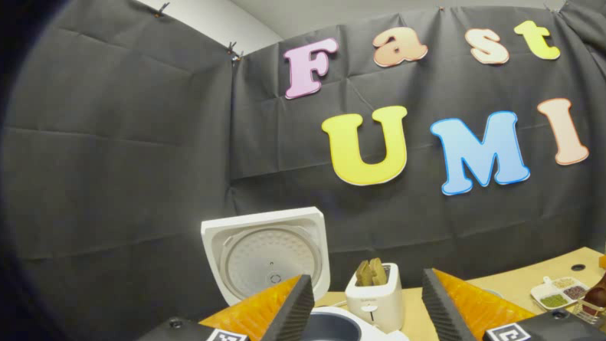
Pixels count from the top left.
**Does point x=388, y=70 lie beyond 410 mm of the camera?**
yes

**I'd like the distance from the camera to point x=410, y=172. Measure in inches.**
34.2

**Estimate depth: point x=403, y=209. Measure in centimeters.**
86.9

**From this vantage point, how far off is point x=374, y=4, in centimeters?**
212.6

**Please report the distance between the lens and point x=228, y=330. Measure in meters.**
0.083

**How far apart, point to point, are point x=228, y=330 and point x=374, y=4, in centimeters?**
312.7

